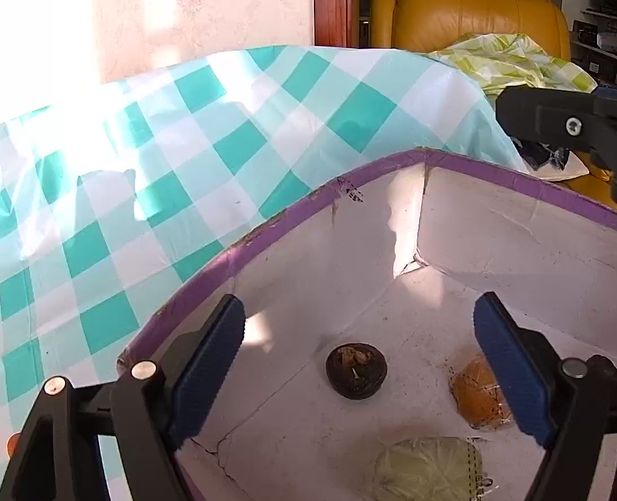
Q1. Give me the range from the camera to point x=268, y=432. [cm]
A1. about 20.3 centimeters

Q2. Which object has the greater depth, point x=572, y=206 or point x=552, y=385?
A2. point x=572, y=206

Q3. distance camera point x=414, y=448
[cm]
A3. about 16.4 centimeters

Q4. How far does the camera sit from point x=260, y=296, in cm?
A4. about 18.9 centimeters

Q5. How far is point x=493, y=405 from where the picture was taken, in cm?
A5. about 17.4 centimeters

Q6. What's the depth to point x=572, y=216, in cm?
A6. about 18.4 centimeters

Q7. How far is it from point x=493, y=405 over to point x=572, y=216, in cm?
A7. about 13.5 centimeters

